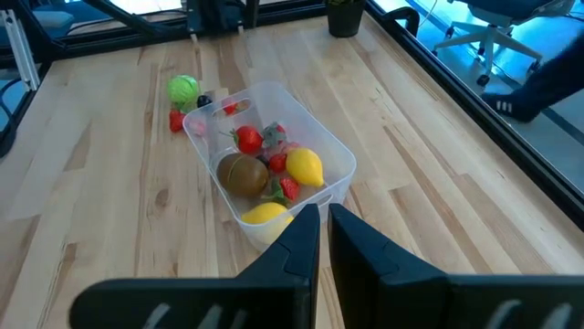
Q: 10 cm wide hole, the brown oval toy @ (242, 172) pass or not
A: yes
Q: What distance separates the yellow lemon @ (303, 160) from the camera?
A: 33.1 cm
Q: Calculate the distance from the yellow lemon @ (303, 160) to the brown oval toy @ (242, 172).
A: 7.7 cm
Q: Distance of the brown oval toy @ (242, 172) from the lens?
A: 35.5 cm
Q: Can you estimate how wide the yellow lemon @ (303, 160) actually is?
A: 3.9 cm
